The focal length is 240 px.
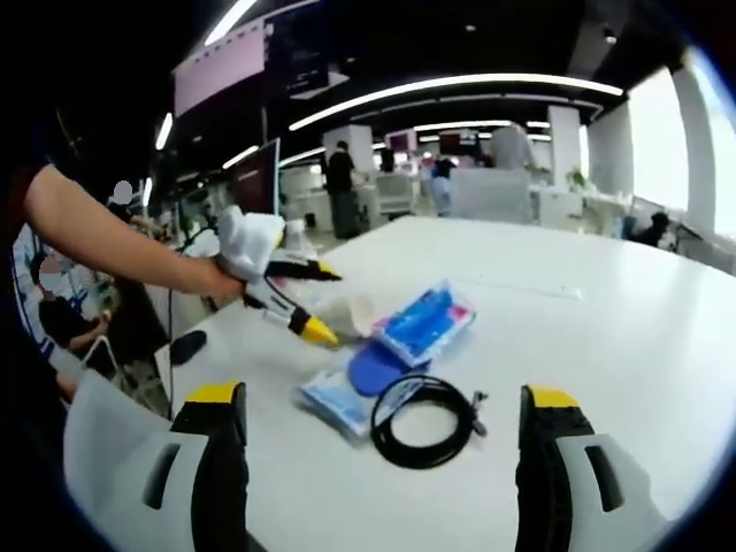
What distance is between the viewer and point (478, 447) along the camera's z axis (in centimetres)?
18.6

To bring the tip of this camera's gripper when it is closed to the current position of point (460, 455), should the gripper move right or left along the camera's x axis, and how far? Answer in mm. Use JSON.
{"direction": "right", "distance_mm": 68}

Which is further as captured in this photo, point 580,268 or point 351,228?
point 351,228

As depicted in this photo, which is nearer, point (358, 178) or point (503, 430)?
point (503, 430)

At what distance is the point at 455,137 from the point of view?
292.4 cm

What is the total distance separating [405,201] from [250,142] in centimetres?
425.6

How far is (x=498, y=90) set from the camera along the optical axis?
11.034 ft

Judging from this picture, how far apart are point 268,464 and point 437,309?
30.4cm

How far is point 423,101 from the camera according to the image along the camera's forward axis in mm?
4328

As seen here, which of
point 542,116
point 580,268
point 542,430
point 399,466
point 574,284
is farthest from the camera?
point 542,116

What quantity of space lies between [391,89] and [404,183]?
220.9cm

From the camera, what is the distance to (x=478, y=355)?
12.10 inches

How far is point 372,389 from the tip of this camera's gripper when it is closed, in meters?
0.159

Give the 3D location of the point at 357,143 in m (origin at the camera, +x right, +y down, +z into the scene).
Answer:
(-0.503, -3.136, 4.960)

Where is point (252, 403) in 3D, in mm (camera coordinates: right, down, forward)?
(-170, 166, 266)

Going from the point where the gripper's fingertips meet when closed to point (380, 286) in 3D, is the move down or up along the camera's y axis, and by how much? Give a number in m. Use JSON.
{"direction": "up", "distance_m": 0.040}

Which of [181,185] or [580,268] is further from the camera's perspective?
[181,185]

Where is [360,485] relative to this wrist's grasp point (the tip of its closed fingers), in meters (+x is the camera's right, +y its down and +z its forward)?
(-0.029, 0.137, 0.039)

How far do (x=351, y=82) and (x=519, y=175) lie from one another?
13.475 ft

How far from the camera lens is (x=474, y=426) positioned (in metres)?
0.197

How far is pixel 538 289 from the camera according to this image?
0.433 meters

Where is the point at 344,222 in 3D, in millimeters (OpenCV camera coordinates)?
(-552, -916, 3801)

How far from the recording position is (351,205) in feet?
12.152

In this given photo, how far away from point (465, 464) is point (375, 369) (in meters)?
0.163

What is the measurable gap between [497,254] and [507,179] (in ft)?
2.456

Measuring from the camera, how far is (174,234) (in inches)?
40.97

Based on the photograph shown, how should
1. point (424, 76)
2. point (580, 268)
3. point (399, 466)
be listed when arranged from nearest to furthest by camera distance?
point (399, 466)
point (580, 268)
point (424, 76)
